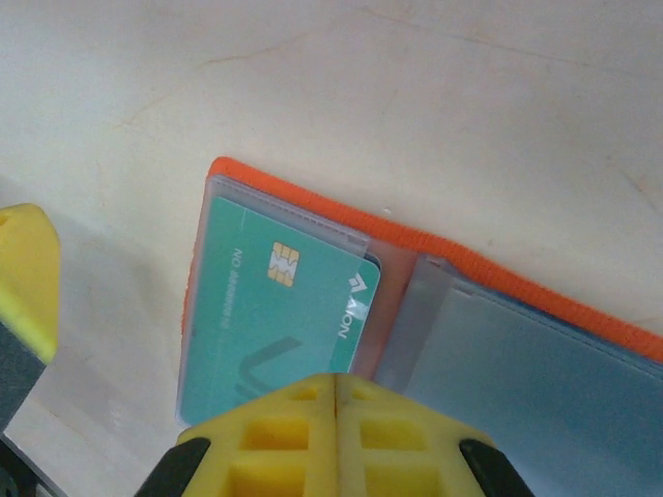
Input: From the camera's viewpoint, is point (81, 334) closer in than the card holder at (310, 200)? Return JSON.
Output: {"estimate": false}
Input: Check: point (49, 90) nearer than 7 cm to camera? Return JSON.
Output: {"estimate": false}
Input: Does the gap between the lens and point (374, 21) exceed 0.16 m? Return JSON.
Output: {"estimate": false}
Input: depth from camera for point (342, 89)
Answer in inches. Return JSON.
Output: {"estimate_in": 4.0}
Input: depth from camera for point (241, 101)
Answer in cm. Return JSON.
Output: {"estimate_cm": 11.7}
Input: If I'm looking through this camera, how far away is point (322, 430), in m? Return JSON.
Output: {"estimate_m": 0.067}
